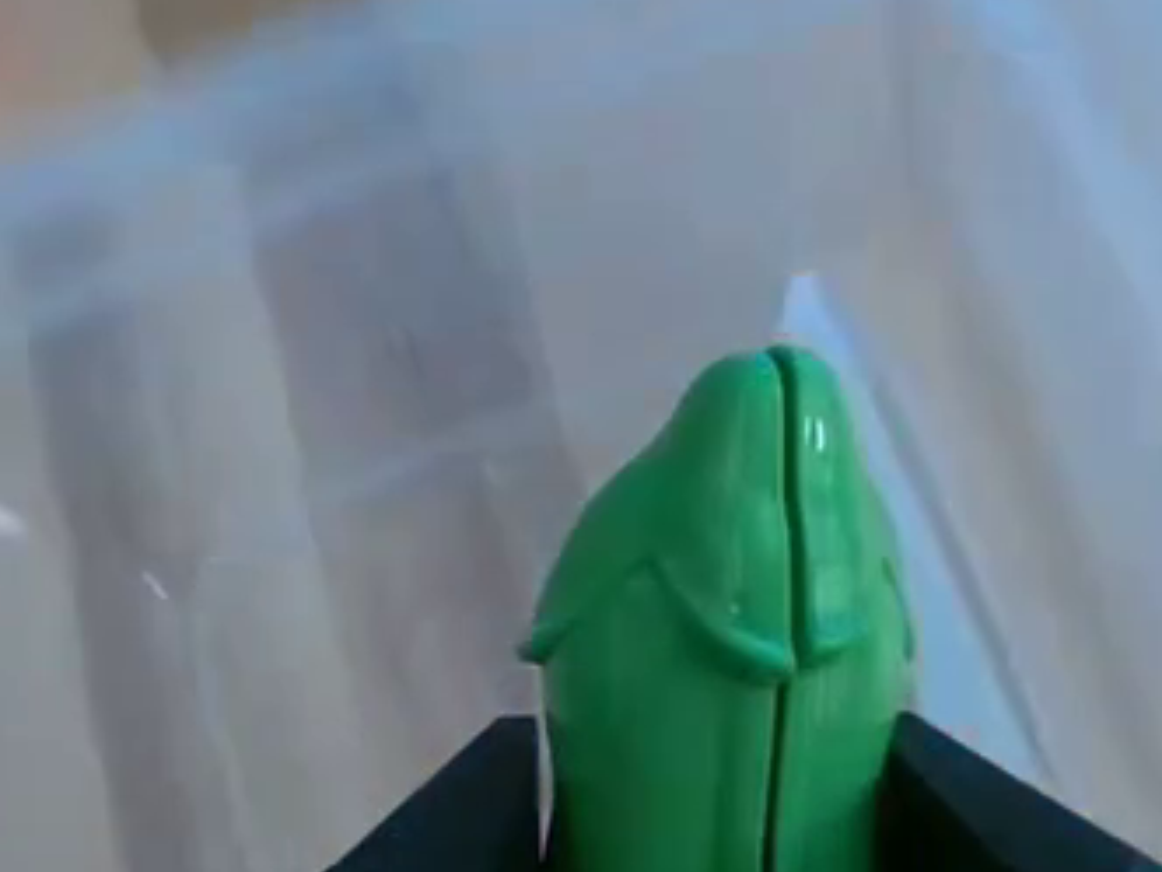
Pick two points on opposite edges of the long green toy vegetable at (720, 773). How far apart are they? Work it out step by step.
Physical size ≈ 2.7 cm
Endpoints: (551, 773), (883, 773)
Size in the image = 883 − 551 = 332 px
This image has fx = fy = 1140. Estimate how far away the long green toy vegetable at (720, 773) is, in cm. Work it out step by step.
Depth = focal length × physical size / size in the image = 1140 × 2.7 / 332 = 9.3 cm
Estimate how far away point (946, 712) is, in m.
0.163
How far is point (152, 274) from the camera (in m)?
0.190
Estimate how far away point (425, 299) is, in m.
0.183
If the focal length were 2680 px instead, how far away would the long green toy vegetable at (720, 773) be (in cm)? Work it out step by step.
Depth = focal length × physical size / size in the image = 2680 × 2.7 / 332 = 21.8 cm
